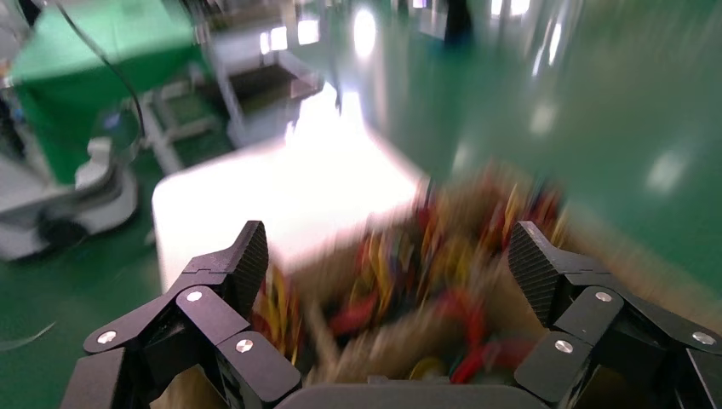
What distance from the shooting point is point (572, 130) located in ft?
6.713

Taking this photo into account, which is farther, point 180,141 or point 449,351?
point 180,141

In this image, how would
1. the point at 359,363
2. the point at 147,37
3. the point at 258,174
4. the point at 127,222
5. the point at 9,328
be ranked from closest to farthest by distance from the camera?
the point at 359,363 → the point at 258,174 → the point at 147,37 → the point at 9,328 → the point at 127,222

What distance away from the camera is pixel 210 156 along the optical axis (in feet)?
7.775

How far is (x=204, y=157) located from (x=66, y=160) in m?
1.096

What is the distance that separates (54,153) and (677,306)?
1636 millimetres

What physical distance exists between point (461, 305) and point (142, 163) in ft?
8.404

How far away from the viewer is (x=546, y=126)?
211.4 cm

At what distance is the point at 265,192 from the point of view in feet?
2.970

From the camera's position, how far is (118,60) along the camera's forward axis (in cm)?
119.9

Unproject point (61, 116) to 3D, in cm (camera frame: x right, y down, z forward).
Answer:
(-104.9, -32.1, 127.7)

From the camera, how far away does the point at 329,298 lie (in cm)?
38.1

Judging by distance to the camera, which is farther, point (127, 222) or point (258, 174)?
point (127, 222)

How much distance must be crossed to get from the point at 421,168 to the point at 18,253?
202.7cm

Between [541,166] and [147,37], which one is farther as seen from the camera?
[541,166]

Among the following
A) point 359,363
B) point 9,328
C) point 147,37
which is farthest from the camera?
point 9,328

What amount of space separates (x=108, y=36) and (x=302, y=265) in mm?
1476

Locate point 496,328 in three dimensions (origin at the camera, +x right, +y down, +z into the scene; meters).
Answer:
(0.143, 0.129, 0.398)

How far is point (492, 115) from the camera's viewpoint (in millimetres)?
2270

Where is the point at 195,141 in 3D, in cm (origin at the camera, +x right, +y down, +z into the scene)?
(-115.2, -45.7, 252.9)

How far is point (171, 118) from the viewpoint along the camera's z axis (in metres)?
2.569

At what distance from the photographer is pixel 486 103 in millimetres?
2369

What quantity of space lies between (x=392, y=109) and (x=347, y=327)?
7.466 ft
